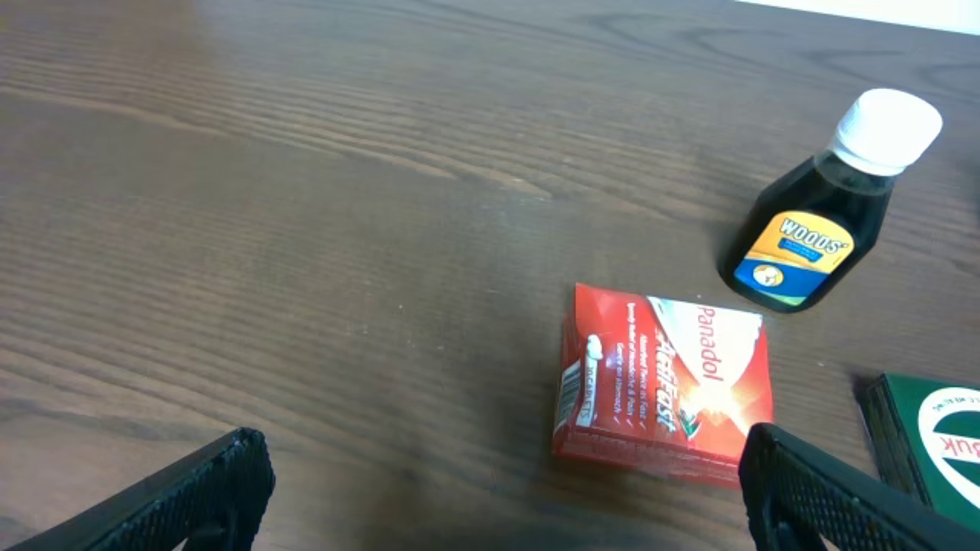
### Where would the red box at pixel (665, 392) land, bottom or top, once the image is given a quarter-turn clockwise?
bottom

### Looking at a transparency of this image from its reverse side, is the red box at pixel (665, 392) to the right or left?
left

